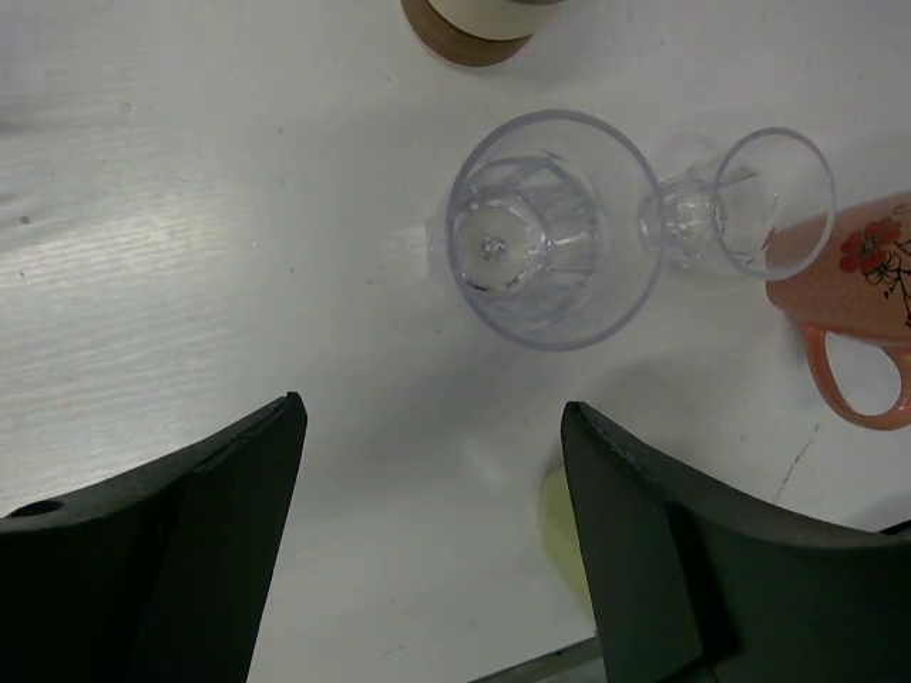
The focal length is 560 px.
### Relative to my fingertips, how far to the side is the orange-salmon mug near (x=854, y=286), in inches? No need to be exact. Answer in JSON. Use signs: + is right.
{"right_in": 8}

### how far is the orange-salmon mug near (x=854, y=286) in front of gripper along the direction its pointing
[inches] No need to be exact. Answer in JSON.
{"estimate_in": 4}

